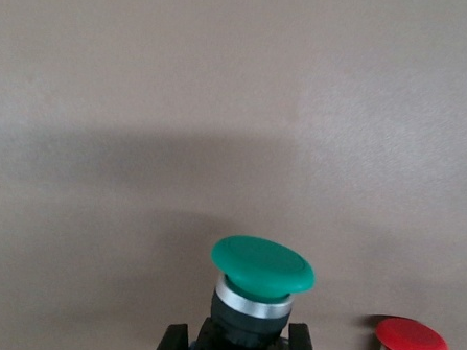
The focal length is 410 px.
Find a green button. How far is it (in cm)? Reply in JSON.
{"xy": [266, 270], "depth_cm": 14.4}
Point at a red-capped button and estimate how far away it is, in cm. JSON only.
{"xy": [413, 343], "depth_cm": 21.7}
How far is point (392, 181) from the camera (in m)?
0.23
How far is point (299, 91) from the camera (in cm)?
22.6
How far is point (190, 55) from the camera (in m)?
0.23
